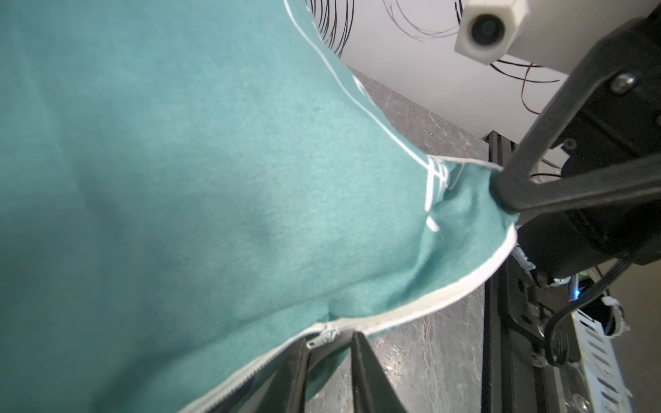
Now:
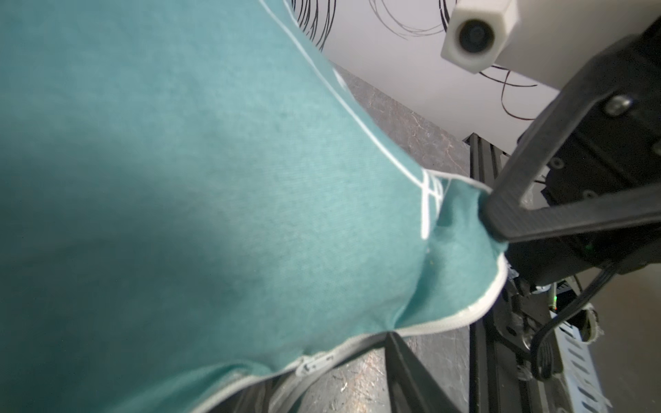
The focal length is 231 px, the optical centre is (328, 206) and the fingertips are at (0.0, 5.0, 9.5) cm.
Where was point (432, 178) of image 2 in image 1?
[437, 162]
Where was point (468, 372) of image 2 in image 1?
[481, 355]
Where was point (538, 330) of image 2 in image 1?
[553, 317]
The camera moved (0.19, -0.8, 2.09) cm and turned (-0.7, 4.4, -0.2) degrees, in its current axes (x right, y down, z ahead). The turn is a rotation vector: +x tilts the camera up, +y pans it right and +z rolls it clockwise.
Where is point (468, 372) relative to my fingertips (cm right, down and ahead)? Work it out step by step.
Same point in image 1: (481, 355)
Lens distortion: small
Corrected for the turn = (481, 355) rotated by (0.7, -4.4, 0.2) degrees = (455, 345)
Disparity in y = 345 - 372 = -27 px
Pixels from centre = 345 - 206 = 139 px
Depth = (focal length * move down - pixels from centre * move ahead) / disparity = (231 * (-0.8) - 139 * 2.09) / (-27) = (-184.8 - 290.51) / (-27) = -475.31 / (-27) = 17.6 cm
Right of the camera ~ 10.6 cm
Down from the camera ~ 11.9 cm
Offset = (right, down, depth) - fingertips = (10.6, 11.9, 17.6) - (0.0, 5.0, 9.5) = (10.6, 6.9, 8.1) cm
Would closing now pinch that exact spot? no
